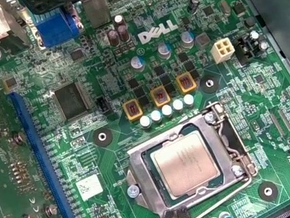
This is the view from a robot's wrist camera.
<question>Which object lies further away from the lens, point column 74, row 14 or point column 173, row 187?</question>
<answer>Point column 74, row 14.</answer>
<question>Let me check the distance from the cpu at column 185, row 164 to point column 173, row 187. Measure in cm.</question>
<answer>1.5 cm.</answer>
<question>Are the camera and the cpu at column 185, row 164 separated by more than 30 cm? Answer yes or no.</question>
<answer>No.</answer>
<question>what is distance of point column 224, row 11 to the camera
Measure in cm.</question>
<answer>18.2 cm.</answer>
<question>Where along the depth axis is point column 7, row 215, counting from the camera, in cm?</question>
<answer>10.7 cm.</answer>
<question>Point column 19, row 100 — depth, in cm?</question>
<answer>16.9 cm.</answer>
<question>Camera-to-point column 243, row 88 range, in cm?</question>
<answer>17.4 cm.</answer>
